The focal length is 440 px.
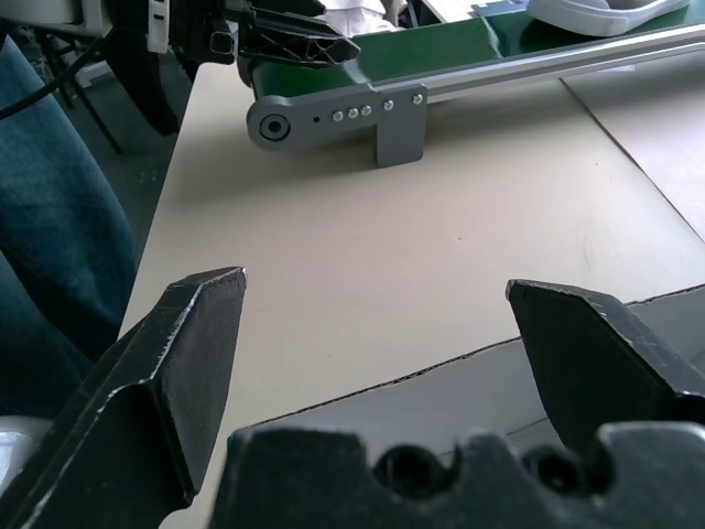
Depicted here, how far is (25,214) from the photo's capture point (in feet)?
1.607

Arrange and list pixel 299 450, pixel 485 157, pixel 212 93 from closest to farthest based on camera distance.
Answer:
pixel 299 450 < pixel 485 157 < pixel 212 93

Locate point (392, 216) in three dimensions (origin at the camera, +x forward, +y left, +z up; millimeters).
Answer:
(325, -33, 34)

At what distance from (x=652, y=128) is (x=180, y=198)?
0.407 m

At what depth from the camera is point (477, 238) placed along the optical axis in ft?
1.000

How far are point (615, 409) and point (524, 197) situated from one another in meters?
0.286

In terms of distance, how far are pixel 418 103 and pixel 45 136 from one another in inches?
17.20

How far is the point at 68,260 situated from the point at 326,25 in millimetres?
459

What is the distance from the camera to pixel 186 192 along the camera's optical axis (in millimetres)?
368

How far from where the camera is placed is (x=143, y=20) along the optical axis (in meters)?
0.239

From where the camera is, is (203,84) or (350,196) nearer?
(350,196)

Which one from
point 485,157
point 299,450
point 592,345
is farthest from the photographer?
point 485,157

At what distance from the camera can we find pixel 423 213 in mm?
326

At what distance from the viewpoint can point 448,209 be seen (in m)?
0.325

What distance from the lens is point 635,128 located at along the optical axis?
375 mm

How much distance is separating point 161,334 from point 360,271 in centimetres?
23.1

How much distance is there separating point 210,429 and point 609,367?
0.221ft

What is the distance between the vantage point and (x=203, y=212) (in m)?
0.349

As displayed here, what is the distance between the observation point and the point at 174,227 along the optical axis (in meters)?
0.340

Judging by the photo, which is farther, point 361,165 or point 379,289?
point 361,165

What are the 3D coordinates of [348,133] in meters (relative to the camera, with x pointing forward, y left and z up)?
(0.394, 0.000, 0.116)

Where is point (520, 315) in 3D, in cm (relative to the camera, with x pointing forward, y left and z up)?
(10.1, -4.0, -1.2)

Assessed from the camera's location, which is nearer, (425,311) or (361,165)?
(425,311)
